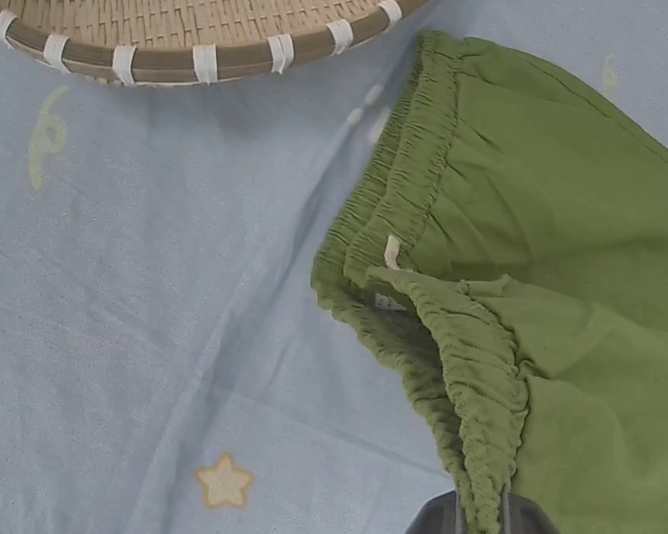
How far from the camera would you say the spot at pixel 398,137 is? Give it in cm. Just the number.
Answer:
22.6
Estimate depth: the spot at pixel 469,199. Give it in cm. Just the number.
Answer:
22.5
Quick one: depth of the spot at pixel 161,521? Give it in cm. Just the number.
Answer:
22.5
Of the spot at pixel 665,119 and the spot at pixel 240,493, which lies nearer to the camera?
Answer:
spot at pixel 240,493
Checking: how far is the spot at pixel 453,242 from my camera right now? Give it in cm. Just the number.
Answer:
22.3
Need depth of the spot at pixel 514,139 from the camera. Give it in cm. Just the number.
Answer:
23.6
